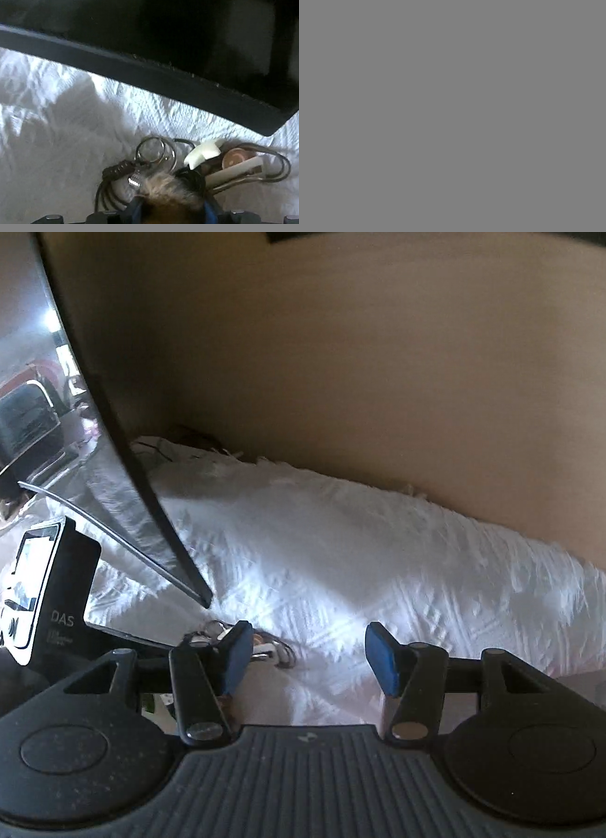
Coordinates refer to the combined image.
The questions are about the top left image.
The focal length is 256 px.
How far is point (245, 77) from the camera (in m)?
0.081
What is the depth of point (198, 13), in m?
0.064
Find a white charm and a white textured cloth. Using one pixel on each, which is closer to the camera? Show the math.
White charm: pixel (202, 154), depth ≈ 16.2 cm
White textured cloth: pixel (17, 125), depth ≈ 12.9 cm
Compare the depths: 12.9 < 16.2
Answer: white textured cloth
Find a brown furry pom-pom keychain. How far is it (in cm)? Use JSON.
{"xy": [175, 221], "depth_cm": 12.8}
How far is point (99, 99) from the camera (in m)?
0.159
